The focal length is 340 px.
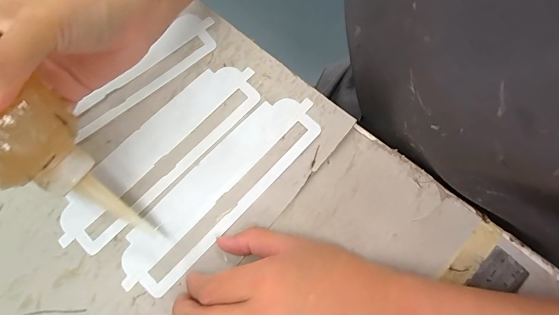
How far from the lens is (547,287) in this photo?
0.244 m

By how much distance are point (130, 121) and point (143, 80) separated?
3.7 centimetres

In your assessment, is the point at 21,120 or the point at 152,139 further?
the point at 152,139

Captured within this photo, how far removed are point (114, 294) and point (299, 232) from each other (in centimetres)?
14.2

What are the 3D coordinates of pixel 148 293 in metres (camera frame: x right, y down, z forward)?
(-0.096, 0.100, 0.246)

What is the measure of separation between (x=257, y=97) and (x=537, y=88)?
184 millimetres

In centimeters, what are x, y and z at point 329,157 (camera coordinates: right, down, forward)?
(4.0, 0.0, 26.8)

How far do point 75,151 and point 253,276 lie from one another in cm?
12.9

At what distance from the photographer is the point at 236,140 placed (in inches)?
10.68

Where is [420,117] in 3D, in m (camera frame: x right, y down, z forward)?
(0.092, -0.026, 0.220)

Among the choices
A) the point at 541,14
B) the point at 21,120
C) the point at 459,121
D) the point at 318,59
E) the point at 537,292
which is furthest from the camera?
the point at 318,59

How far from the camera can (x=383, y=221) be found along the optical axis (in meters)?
0.258

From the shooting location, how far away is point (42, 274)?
249mm

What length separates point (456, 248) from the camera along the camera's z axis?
25.1cm

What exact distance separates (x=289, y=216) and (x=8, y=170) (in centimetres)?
17.6

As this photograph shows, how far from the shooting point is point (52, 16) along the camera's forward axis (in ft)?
0.572

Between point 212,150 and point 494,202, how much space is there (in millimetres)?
208

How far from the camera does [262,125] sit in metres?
0.273

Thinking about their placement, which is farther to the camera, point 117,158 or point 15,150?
point 117,158

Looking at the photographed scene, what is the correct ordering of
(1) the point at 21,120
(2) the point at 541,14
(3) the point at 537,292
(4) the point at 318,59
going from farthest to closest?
(4) the point at 318,59 → (3) the point at 537,292 → (1) the point at 21,120 → (2) the point at 541,14

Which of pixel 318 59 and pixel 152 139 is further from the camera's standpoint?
pixel 318 59

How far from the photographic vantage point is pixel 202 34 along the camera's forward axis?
0.290 m

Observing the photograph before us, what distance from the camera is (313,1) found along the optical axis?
4.096ft
